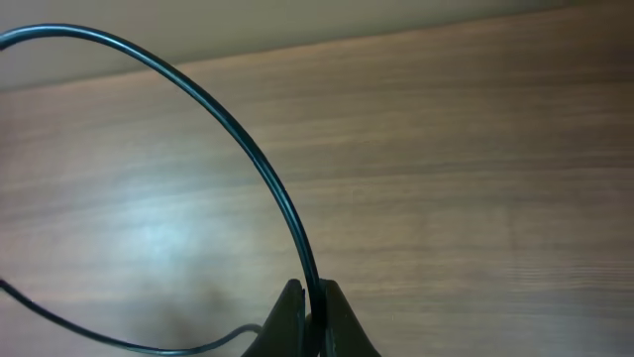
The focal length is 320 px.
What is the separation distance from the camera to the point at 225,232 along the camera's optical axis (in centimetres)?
44.7

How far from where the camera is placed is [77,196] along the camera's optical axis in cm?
50.6

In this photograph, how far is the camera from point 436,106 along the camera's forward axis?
1.488 ft

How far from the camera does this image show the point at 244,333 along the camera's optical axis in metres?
0.40

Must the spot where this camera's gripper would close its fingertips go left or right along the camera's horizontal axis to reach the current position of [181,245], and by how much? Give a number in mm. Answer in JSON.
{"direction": "left", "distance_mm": 186}

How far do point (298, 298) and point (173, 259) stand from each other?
1.393ft

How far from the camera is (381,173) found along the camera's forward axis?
437 millimetres

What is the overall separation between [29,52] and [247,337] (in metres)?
0.57

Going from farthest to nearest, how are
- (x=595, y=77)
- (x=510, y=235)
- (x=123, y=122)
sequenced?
(x=123, y=122)
(x=595, y=77)
(x=510, y=235)

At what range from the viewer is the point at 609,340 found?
1.117 feet

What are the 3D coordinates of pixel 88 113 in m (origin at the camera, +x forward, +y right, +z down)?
(0.554, -0.392, -0.112)

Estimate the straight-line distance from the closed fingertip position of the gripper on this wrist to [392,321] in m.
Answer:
0.33

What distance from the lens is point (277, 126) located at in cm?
48.5

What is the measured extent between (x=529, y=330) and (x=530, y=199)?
151 mm

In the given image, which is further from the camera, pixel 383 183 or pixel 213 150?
pixel 213 150

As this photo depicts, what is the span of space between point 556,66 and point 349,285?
41.3 cm

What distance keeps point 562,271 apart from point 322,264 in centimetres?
27.9

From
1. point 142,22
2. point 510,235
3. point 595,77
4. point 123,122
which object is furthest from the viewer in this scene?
point 123,122

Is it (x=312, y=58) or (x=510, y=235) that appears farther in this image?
(x=312, y=58)

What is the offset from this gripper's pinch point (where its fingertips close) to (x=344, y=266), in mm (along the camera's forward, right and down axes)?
(313, 39, 77)

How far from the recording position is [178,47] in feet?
1.74

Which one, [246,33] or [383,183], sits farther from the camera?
[246,33]

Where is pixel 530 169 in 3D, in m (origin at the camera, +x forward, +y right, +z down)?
(0.406, 0.276, -0.011)

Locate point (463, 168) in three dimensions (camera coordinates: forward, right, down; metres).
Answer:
(0.421, 0.196, -0.013)

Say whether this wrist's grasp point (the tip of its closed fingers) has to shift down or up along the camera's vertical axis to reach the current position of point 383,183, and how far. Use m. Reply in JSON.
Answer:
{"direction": "up", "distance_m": 0.027}

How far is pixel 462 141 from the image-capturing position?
1.416 feet

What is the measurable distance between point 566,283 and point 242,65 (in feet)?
1.75
